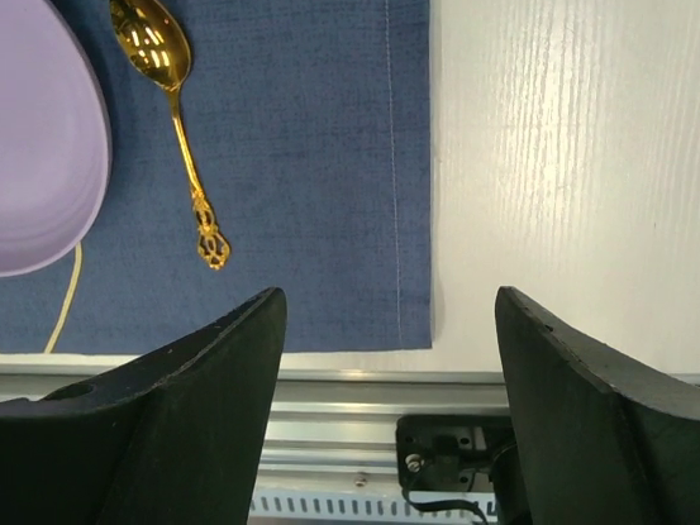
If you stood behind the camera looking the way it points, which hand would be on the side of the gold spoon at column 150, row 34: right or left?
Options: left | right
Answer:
left
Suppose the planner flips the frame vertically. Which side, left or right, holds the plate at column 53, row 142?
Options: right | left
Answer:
left
